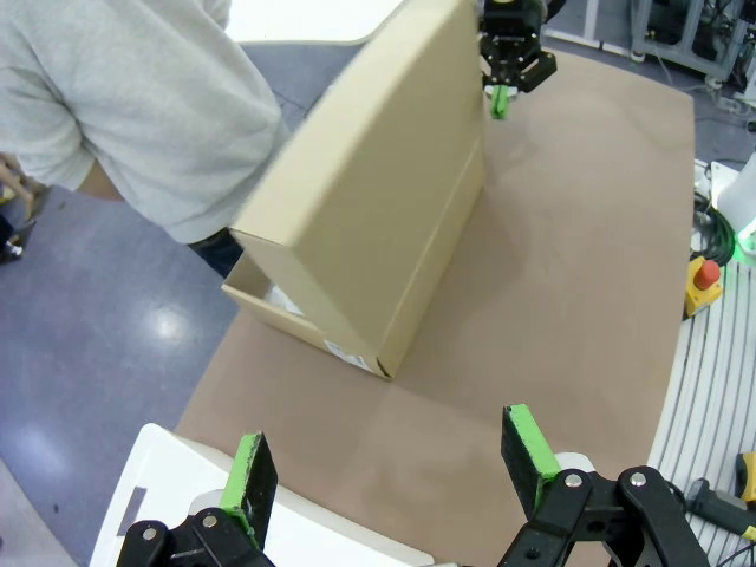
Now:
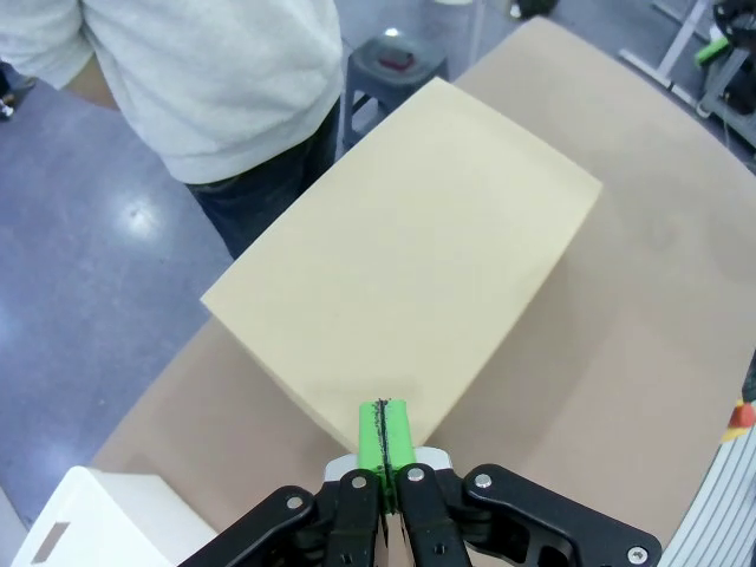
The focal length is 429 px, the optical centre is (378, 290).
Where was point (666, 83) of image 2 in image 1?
[596, 44]
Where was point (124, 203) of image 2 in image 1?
[148, 301]
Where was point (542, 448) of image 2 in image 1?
[512, 338]
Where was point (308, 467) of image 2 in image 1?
[331, 403]
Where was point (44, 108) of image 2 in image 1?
[50, 239]
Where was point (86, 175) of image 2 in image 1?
[107, 286]
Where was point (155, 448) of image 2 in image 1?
[212, 428]
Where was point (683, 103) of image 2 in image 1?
[616, 56]
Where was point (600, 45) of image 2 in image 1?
hidden
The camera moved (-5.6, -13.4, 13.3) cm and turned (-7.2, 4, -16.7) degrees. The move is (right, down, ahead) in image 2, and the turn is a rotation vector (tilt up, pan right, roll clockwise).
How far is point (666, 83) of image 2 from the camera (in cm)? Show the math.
Same point in image 1: (596, 44)
Lens distortion: too large to triangulate
Estimated depth ≈ 175.4 cm
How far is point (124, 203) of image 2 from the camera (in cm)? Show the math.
Same point in image 1: (148, 301)
Lens distortion: too large to triangulate
Estimated depth ≈ 165.3 cm
